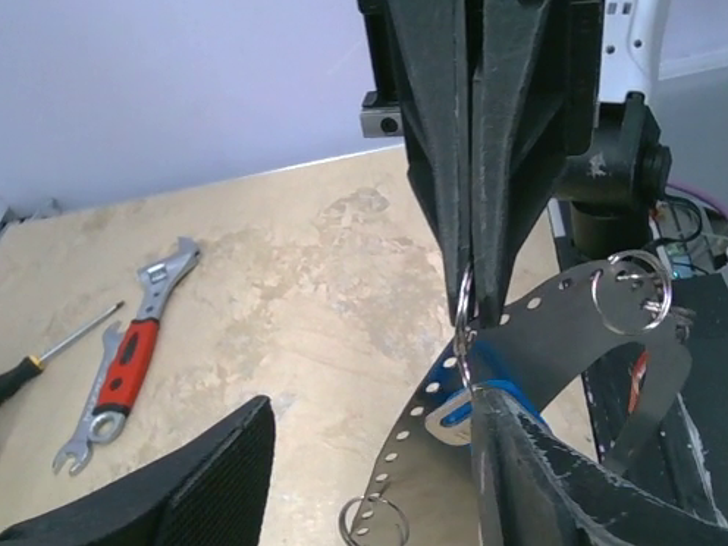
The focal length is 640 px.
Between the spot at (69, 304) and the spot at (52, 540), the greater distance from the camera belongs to the spot at (69, 304).
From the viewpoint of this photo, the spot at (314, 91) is 77.8 centimetres away.
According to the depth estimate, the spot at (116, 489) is 9.3 centimetres from the camera.
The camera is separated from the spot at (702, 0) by 66.2 centimetres.
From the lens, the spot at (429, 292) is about 57.9 centimetres away.
